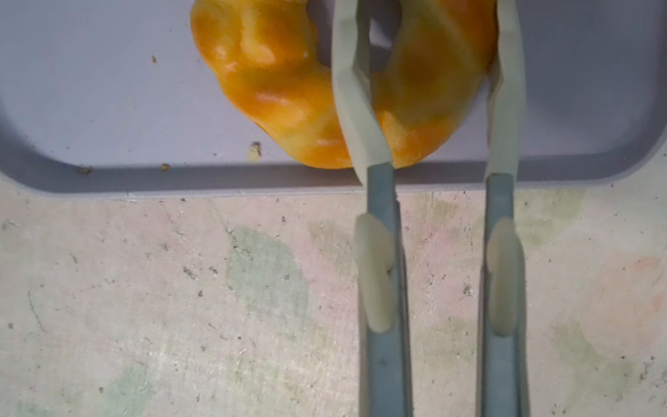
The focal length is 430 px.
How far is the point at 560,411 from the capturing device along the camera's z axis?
186mm

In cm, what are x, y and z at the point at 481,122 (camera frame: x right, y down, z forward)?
(6.1, -3.3, 17.1)

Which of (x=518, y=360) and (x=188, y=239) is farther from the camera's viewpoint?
(x=188, y=239)

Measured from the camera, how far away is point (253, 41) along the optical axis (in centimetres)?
15.3

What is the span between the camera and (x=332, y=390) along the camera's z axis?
20.3 centimetres

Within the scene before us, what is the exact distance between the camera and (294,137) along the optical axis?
15.5cm

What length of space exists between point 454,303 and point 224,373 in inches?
4.22

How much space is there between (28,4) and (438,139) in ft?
0.513

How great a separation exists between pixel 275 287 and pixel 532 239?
0.375ft

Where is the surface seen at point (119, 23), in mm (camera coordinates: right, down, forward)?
(-75, -63, 189)

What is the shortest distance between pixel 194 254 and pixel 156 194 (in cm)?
2.8

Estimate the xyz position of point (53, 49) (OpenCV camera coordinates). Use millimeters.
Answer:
(-99, -54, 195)

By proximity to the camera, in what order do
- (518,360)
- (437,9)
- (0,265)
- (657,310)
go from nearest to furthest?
(518,360)
(437,9)
(657,310)
(0,265)

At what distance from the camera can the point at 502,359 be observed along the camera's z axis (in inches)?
2.93

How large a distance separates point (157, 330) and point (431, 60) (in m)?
0.158

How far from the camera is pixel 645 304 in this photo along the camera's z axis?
0.566 feet

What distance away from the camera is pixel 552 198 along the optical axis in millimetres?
173

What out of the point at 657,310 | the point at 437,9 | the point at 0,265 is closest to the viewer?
the point at 437,9

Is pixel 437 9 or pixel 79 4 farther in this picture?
pixel 79 4

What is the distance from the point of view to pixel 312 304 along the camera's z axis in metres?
0.198

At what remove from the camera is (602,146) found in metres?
0.164

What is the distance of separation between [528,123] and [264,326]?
140 mm

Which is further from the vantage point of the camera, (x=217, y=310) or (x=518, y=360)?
(x=217, y=310)
